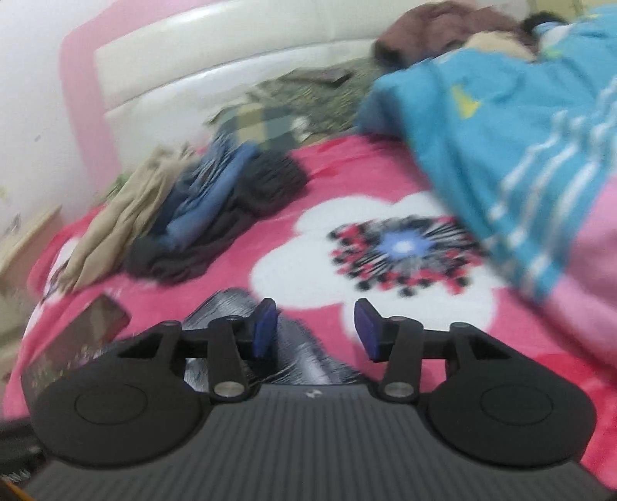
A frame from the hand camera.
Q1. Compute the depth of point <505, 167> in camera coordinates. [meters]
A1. 0.19

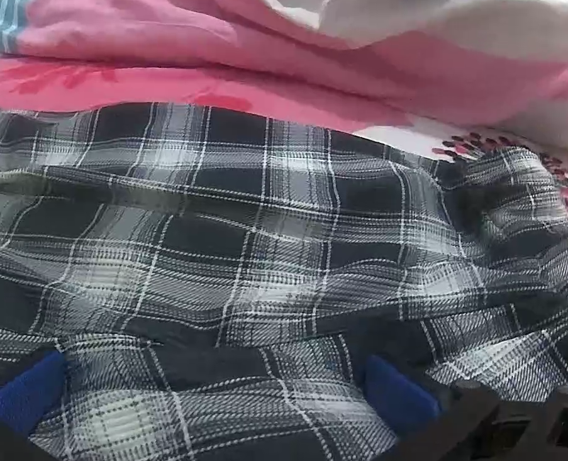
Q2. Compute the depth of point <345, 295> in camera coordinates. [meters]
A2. 0.17

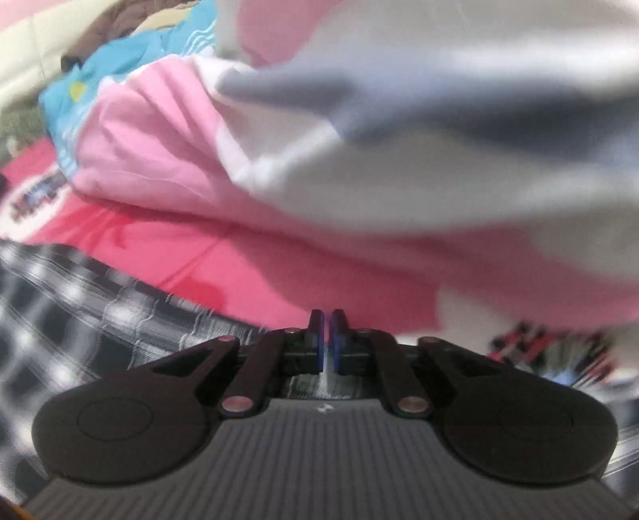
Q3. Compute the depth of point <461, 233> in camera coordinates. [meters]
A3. 0.12

